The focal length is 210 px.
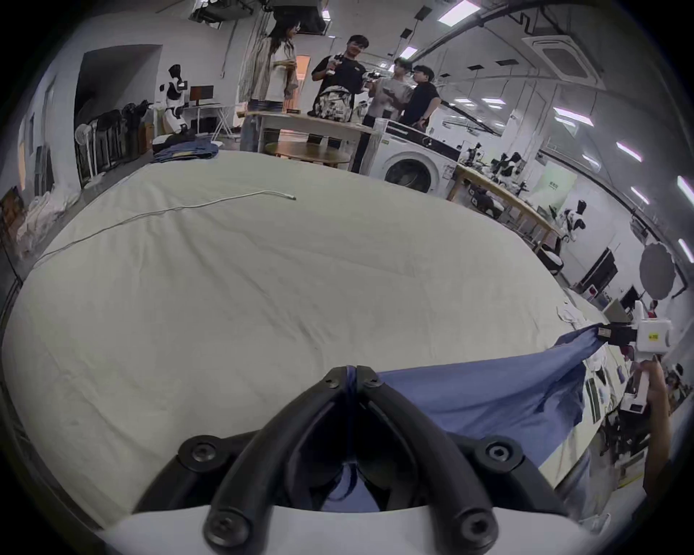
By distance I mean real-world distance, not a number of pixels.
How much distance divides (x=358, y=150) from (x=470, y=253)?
128.0 cm

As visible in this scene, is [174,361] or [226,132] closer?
[174,361]

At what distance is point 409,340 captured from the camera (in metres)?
0.29

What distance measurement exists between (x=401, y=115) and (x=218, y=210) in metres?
1.93

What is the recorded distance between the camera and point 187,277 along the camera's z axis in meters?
0.24

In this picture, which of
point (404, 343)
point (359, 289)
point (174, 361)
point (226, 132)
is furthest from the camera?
point (226, 132)

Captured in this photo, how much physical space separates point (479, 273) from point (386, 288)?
32.4 cm

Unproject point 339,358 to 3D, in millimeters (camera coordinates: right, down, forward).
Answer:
(-9, 99, 242)

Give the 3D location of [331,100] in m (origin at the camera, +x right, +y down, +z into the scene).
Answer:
(-0.108, -1.255, 1.100)

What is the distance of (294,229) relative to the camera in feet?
1.27

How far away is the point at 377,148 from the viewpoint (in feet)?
3.85

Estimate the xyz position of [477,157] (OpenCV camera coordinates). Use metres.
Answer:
(4.091, -3.800, 4.914)

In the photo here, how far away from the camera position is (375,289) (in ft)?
1.11

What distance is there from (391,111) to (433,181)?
2.508 ft

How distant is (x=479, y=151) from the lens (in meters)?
4.83

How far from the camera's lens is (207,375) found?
17.6 cm

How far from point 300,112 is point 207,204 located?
1391 mm

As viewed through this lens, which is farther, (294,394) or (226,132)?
(226,132)

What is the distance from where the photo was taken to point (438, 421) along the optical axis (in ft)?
0.45

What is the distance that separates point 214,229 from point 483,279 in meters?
0.63

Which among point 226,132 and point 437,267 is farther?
point 226,132

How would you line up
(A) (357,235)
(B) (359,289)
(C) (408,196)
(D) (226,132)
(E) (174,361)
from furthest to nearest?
(D) (226,132) → (C) (408,196) → (A) (357,235) → (B) (359,289) → (E) (174,361)

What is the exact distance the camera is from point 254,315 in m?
0.24
